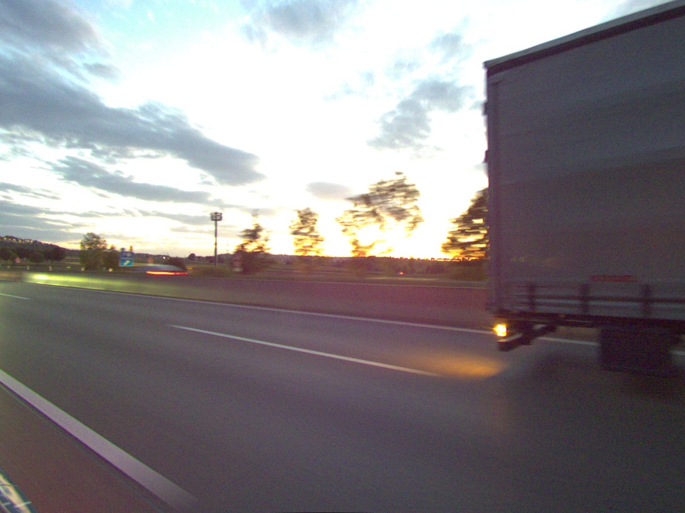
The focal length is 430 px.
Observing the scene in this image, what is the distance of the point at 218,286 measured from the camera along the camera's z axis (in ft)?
52.1

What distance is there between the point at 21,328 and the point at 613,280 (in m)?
11.7

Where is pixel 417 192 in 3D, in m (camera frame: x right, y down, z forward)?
(6.08, -5.11, 35.27)

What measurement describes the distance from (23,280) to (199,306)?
26.7 m

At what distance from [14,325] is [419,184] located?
3185cm

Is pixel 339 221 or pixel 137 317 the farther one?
pixel 339 221

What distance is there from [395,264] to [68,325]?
29.8m

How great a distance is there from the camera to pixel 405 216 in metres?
36.5

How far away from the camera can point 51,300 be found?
17.1 meters

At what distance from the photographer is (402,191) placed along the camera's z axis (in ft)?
125

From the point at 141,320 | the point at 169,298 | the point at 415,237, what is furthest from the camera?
the point at 415,237

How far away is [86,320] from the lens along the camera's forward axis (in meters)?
11.2

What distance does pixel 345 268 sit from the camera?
133 feet

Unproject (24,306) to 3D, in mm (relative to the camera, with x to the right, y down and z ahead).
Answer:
(-11399, 1728, 14909)

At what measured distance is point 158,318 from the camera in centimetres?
1147

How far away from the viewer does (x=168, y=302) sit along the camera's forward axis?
1622cm

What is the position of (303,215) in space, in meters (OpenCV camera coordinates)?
(-4.04, -4.09, 43.55)

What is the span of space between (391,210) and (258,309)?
83.5 ft

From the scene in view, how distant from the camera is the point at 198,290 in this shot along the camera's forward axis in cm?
1666

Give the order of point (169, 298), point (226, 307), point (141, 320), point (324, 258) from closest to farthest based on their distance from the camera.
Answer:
1. point (141, 320)
2. point (226, 307)
3. point (169, 298)
4. point (324, 258)

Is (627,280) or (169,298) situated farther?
(169,298)

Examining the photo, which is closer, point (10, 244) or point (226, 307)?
point (226, 307)

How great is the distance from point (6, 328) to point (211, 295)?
698 cm
